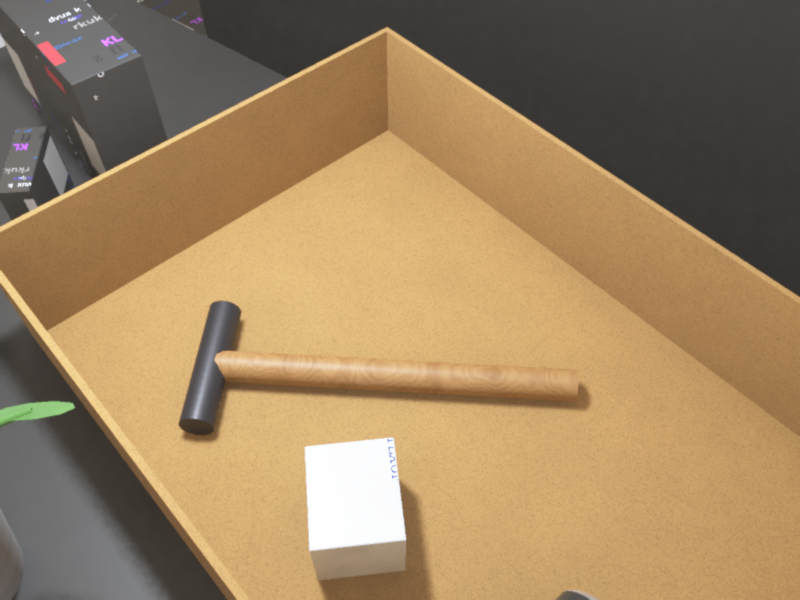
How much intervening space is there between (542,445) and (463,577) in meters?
0.119

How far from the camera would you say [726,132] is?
0.736 m

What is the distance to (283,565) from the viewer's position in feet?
1.745

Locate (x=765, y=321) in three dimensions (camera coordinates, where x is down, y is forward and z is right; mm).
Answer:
(15, 555, 263)

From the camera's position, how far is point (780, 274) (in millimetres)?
804

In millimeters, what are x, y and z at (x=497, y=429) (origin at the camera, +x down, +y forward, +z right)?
(100, 595, 75)

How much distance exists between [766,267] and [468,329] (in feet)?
1.204

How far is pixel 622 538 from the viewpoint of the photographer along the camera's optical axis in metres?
0.543

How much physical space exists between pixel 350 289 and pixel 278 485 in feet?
0.620

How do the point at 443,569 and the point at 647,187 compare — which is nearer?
the point at 443,569

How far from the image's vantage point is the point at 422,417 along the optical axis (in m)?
0.602

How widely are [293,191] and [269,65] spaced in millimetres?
452

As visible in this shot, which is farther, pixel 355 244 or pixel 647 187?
pixel 647 187

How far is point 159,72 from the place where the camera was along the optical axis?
87.1 centimetres

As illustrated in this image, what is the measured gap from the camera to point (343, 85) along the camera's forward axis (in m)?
0.718

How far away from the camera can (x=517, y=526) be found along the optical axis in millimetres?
549
